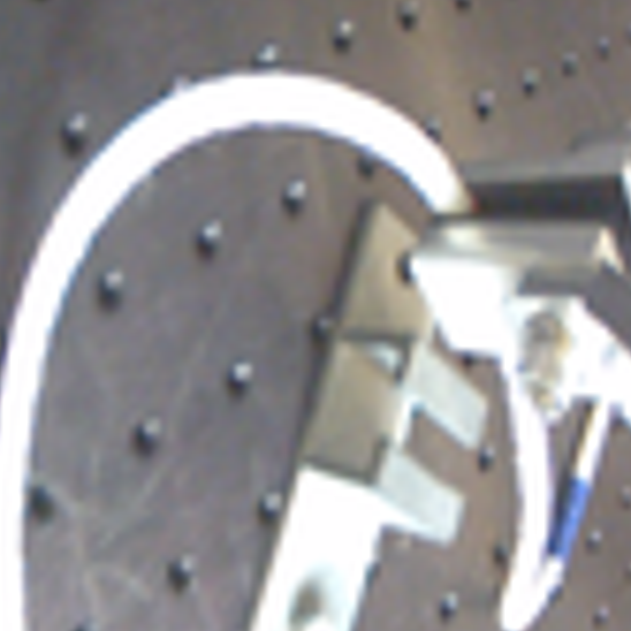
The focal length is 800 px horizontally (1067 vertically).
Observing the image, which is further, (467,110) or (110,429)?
(467,110)

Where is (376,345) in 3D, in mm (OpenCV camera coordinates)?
(14, 5, 182)

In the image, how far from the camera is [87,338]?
155 mm

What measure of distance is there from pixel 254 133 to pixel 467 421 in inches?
2.78

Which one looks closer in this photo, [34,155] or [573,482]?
[34,155]

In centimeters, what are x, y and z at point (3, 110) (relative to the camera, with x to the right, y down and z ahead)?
(-6.0, -2.9, 14.3)

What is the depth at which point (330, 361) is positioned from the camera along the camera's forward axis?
0.190 metres

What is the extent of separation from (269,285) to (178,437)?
34 millimetres

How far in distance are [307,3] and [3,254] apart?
8.7cm

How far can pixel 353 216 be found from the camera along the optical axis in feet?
0.649

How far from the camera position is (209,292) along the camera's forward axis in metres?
0.173

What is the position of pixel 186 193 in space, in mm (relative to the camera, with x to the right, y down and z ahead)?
(-28, -19, 168)

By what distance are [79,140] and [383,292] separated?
0.268 ft

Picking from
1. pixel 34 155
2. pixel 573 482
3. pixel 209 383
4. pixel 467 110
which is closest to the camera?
pixel 34 155

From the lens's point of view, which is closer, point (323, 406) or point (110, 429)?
point (110, 429)

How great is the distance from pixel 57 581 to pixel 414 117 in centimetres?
12.6

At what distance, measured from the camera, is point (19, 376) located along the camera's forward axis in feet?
0.425

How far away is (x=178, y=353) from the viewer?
0.551 feet

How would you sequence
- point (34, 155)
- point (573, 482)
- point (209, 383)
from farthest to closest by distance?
point (573, 482) → point (209, 383) → point (34, 155)

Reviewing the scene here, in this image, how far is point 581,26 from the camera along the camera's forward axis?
0.859ft

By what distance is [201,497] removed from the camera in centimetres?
17.2

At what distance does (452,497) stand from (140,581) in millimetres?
72

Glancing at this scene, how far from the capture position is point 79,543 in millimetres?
154
